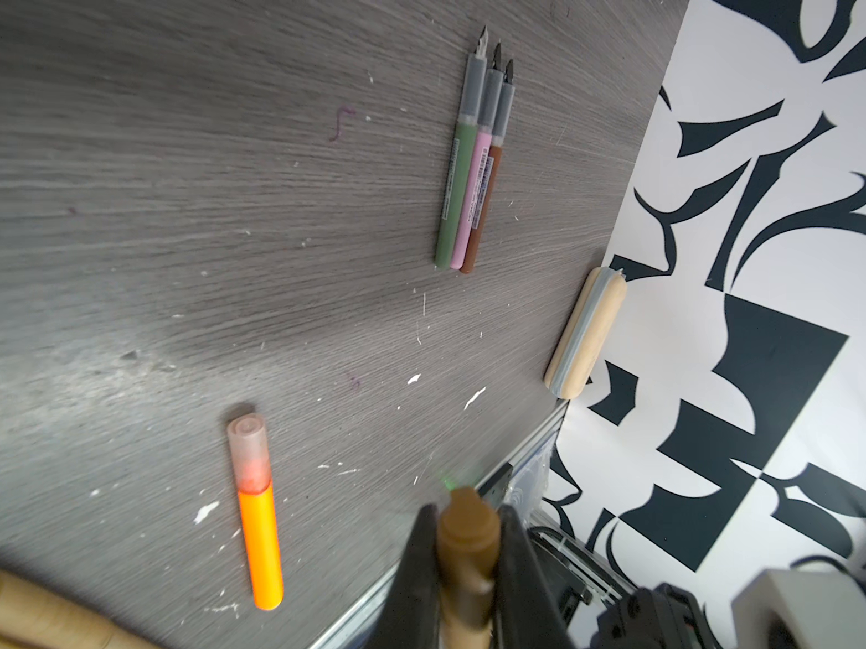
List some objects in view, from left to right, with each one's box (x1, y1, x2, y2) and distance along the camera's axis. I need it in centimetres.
1. orange highlighter: [227, 413, 283, 610], 16.6 cm
2. green pen: [435, 27, 488, 268], 21.4 cm
3. pink pen: [451, 43, 505, 269], 21.1 cm
4. brown pen: [460, 60, 515, 274], 23.0 cm
5. beige pencil case: [544, 267, 627, 399], 48.8 cm

